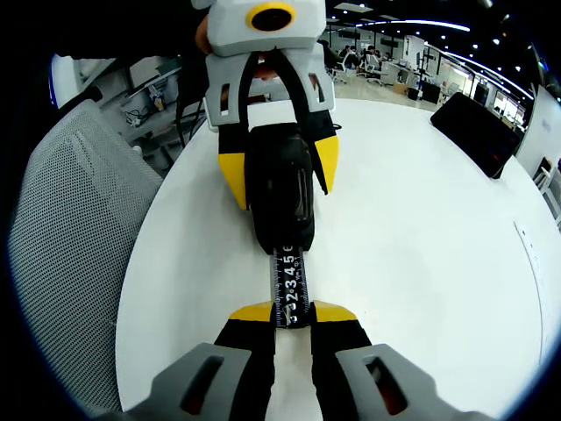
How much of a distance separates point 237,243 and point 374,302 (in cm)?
12.6

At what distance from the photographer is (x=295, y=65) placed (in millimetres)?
107

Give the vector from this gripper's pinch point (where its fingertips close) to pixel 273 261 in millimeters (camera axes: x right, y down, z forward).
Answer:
(-14, -27, 10)

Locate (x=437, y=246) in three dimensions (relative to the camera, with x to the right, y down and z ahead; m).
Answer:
(0.149, 0.031, 0.138)

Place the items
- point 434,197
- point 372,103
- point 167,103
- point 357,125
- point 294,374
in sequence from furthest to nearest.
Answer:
point 167,103
point 372,103
point 357,125
point 434,197
point 294,374

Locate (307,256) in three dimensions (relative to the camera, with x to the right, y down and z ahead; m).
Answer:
(0.016, 0.034, 0.150)

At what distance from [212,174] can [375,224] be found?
208 mm

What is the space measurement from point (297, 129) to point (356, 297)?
132mm

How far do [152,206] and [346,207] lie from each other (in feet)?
0.811

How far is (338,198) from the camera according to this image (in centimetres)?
18.7

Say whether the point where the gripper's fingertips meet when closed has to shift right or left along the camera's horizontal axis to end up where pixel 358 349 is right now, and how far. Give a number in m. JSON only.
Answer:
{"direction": "right", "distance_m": 0.023}

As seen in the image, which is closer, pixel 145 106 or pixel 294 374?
pixel 294 374

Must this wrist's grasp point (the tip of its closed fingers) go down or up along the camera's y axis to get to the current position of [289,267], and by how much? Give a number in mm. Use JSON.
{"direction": "up", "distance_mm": 24}

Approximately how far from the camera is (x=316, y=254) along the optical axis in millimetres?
151

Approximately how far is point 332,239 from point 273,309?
0.084 meters

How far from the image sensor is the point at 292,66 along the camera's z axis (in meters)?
0.108

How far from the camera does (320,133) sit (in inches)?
5.22

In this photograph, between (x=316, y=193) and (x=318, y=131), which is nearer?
(x=318, y=131)

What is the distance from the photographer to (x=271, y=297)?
131 mm

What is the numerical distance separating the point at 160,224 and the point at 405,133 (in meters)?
0.425

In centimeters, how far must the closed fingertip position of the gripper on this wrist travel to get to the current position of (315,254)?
4.3

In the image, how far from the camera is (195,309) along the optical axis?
0.412 ft

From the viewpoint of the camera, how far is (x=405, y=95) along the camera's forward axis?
10.004 feet

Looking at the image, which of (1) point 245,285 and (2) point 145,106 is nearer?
(1) point 245,285

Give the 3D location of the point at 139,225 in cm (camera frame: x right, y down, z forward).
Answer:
(-21.1, 1.5, 20.4)

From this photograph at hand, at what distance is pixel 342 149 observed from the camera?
0.806 feet

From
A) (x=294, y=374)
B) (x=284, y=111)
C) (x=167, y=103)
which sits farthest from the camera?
(x=167, y=103)
